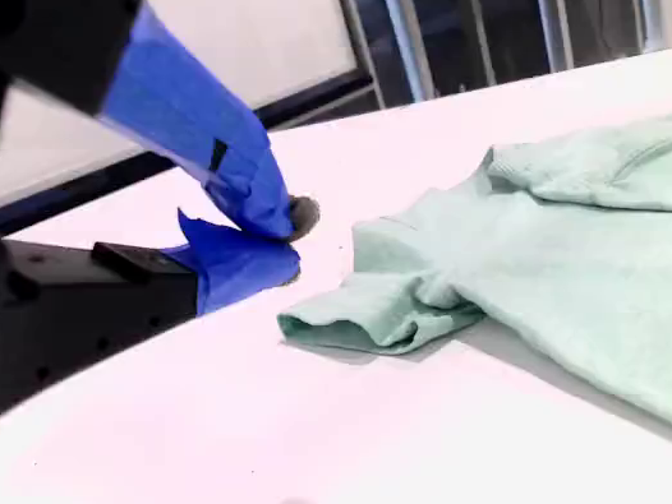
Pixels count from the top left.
Q1. Which one is farther, camera-wise: point (281, 435) or point (555, 55)?
A. point (555, 55)
B. point (281, 435)
A1. A

Q2. From the camera, how far is point (270, 92)?
A. 151.6 centimetres
B. 104.8 centimetres
C. 50.2 centimetres
D. 72.5 centimetres
A2. B

Q3. Given point (74, 169) and point (454, 403), return the one closer to the camera.
A. point (74, 169)
B. point (454, 403)
A3. B

